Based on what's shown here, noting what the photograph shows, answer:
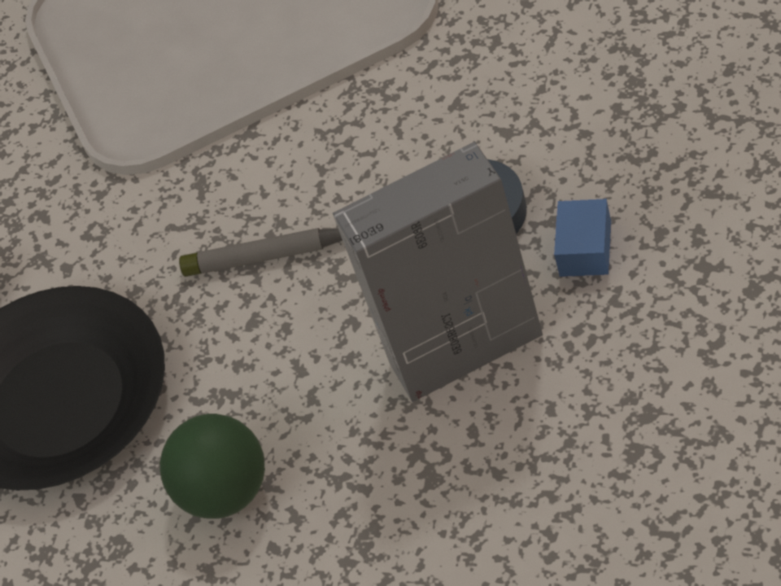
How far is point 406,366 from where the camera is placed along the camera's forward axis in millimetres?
1333

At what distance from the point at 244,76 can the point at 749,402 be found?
47.7cm

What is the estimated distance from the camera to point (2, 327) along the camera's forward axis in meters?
1.452

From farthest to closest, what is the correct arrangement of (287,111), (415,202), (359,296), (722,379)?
(287,111)
(359,296)
(722,379)
(415,202)

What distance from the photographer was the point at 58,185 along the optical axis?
1542mm

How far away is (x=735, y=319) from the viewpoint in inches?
53.12

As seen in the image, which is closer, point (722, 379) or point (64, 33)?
point (722, 379)

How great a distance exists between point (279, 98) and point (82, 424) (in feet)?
0.957

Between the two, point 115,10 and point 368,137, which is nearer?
point 368,137

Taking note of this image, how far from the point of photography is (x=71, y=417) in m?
1.410

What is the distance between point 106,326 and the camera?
4.726 ft

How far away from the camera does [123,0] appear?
1.638m

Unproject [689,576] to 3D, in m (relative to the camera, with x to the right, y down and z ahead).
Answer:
(0.179, 0.169, 1.250)

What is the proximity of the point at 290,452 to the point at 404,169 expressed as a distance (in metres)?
0.237

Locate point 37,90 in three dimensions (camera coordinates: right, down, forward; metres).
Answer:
(-0.271, -0.155, 1.604)

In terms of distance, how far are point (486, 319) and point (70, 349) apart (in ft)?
0.998

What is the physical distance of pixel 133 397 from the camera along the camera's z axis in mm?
1402
